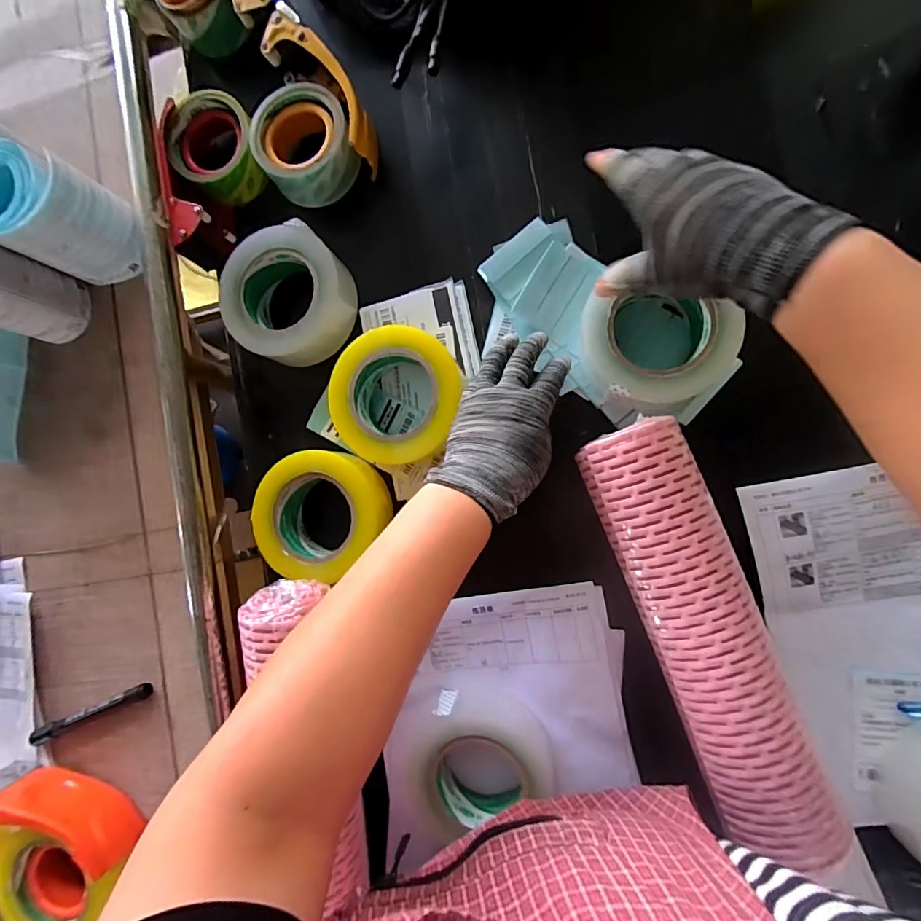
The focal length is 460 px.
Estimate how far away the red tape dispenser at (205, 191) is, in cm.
46.5
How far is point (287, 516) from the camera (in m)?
0.42
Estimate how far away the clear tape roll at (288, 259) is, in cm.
45.0
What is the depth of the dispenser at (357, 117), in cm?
44.7
